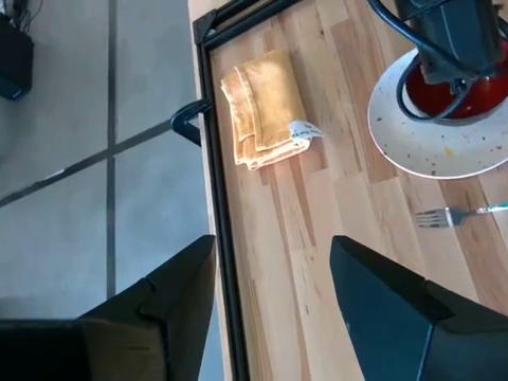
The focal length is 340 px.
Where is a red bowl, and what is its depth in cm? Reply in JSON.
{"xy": [431, 96], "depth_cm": 42.6}
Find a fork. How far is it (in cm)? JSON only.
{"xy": [445, 217], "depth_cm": 43.1}
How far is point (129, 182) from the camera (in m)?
2.071
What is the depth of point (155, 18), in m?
2.380
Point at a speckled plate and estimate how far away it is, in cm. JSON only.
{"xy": [438, 151], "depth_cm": 45.3}
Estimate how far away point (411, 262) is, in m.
0.439
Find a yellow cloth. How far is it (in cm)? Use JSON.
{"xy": [259, 88], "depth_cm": 58.8}
